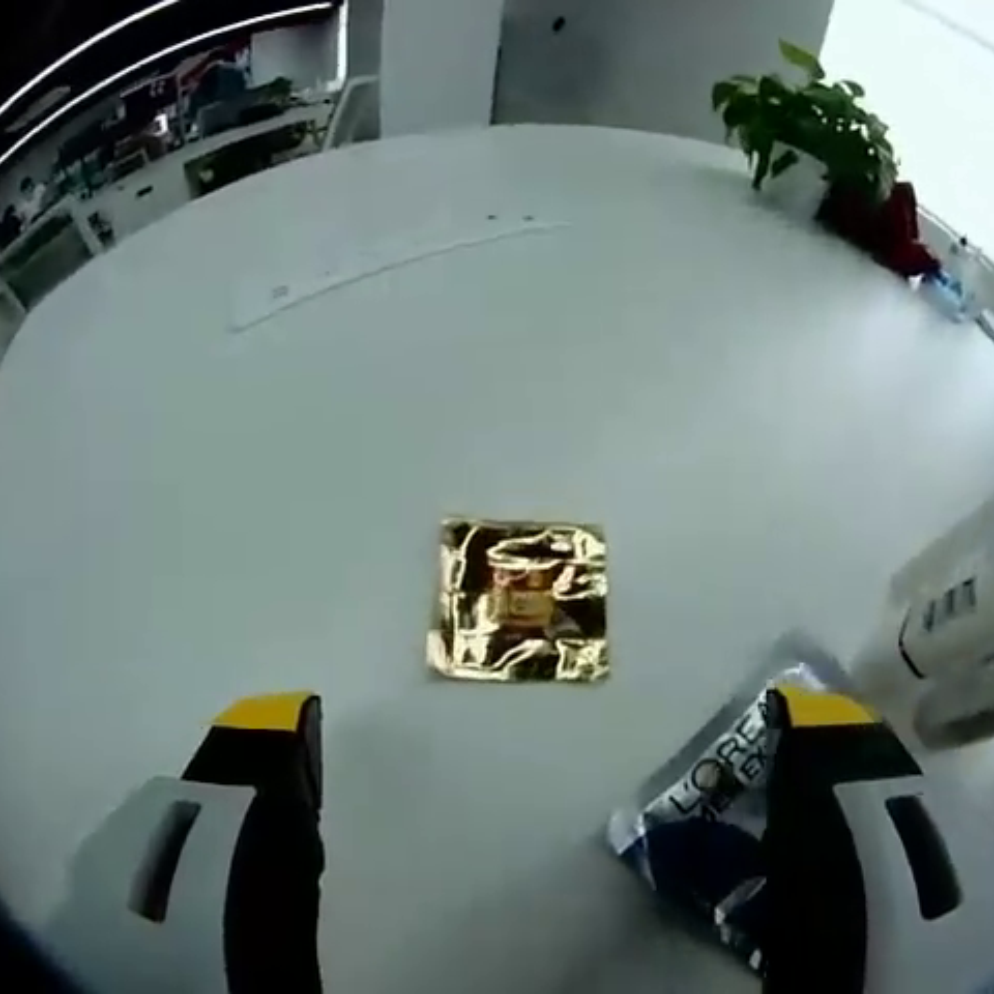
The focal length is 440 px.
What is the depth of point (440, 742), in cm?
12.7
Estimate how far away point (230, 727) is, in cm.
6.9
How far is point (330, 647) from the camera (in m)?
0.139
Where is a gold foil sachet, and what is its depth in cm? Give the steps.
Position in the image: (522, 599)
Edge pixels: (440, 599), (605, 599)
Apparent span = 605 − 440 = 165 px
Actual span ≈ 6.1 cm
Depth = focal length × actual span / apparent span = 440 × 6.1 / 165 = 16.3 cm
